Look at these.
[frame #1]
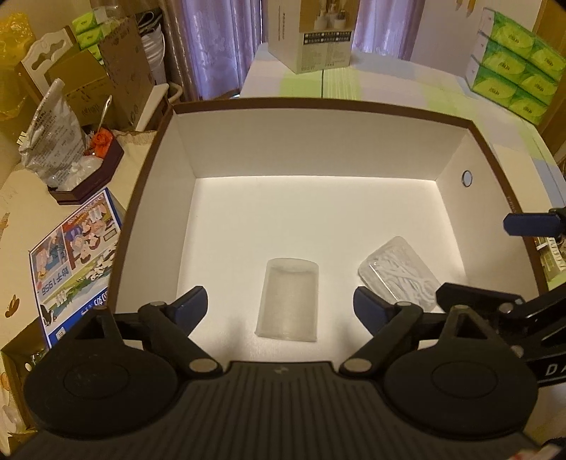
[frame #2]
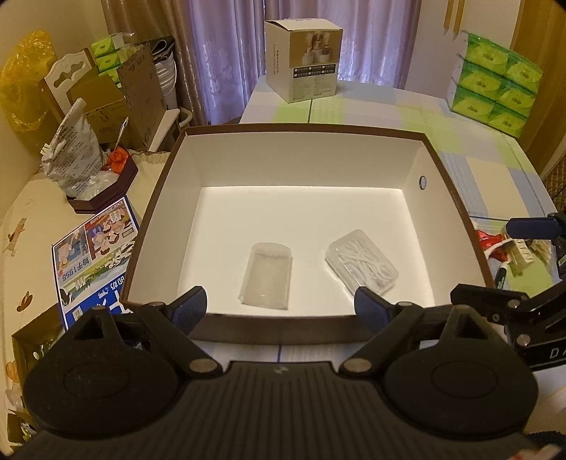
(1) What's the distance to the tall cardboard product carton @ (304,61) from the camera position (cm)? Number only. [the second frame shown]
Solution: 46.3
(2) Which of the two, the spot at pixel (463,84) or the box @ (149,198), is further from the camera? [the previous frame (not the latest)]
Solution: spot at pixel (463,84)
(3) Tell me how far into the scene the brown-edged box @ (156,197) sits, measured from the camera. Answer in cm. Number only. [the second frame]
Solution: 26.0
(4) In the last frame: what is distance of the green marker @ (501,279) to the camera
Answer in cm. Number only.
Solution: 29.9
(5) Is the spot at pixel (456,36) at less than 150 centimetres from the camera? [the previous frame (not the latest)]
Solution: Yes.
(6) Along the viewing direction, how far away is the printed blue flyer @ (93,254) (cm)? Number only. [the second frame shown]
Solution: 40.1
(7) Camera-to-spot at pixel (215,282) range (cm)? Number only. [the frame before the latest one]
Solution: 25.3
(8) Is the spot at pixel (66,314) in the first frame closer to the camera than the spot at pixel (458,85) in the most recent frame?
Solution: Yes.
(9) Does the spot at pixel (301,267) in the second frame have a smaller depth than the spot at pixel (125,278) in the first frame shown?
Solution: No.
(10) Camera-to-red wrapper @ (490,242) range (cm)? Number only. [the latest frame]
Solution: 32.1
